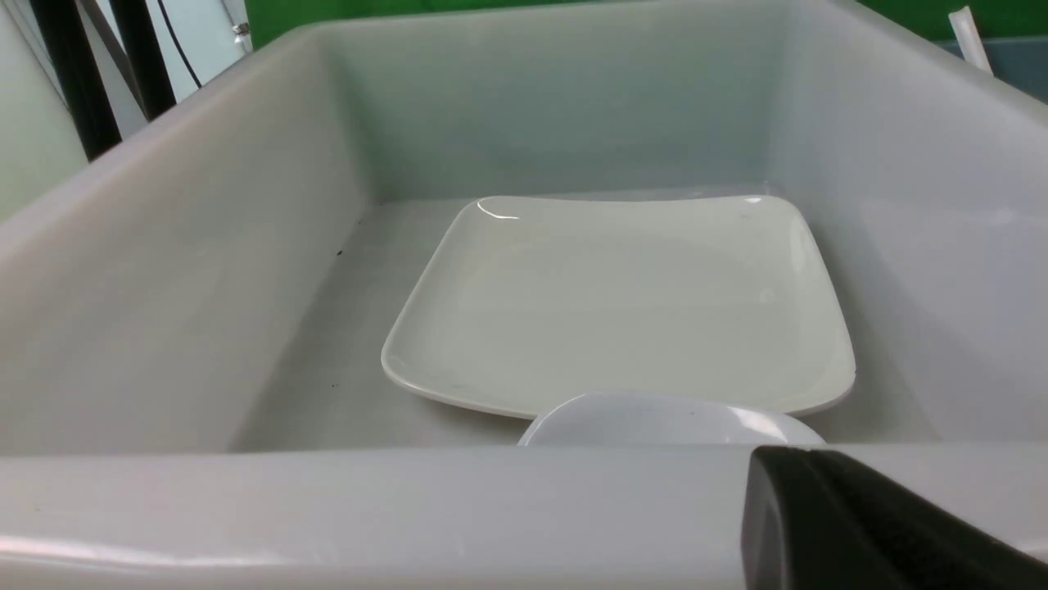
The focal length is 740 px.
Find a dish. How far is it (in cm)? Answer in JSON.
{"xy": [671, 417], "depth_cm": 32.0}
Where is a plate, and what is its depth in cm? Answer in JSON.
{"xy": [622, 303], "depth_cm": 46.0}
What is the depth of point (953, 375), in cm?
32.9
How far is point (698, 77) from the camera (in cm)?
56.3
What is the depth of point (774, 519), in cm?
9.7
